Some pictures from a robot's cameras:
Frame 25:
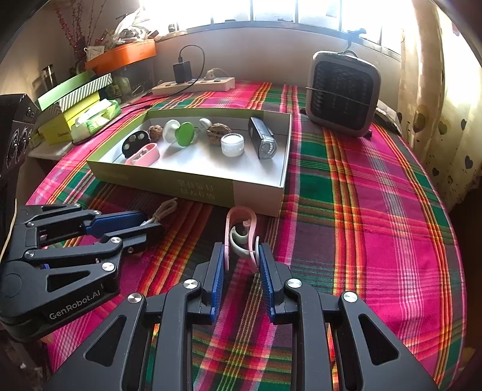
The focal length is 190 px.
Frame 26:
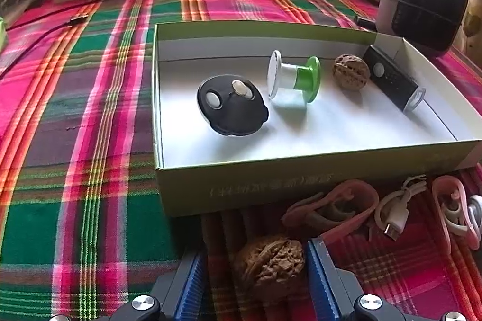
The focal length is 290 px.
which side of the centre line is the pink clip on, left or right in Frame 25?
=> left
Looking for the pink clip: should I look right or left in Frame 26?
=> right
